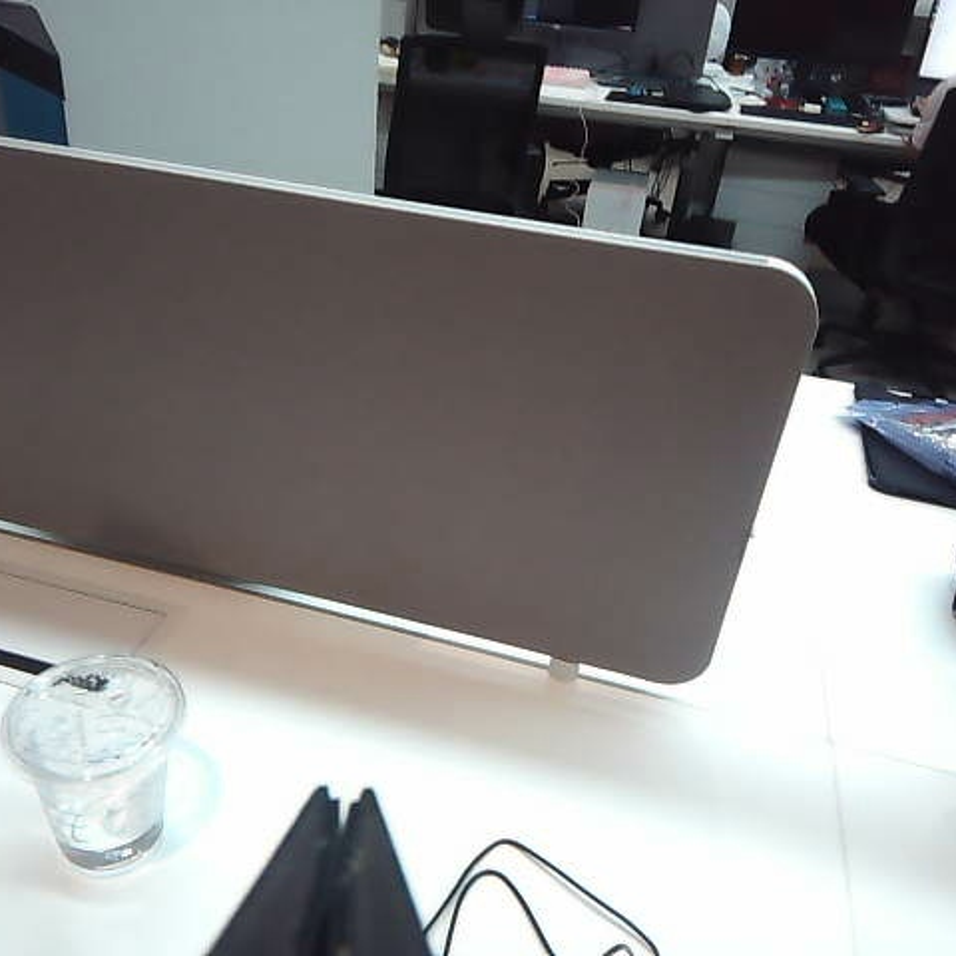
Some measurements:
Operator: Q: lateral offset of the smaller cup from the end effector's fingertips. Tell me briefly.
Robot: That's 6.9 inches to the left.
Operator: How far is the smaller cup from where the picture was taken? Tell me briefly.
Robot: It's 19.0 inches away.
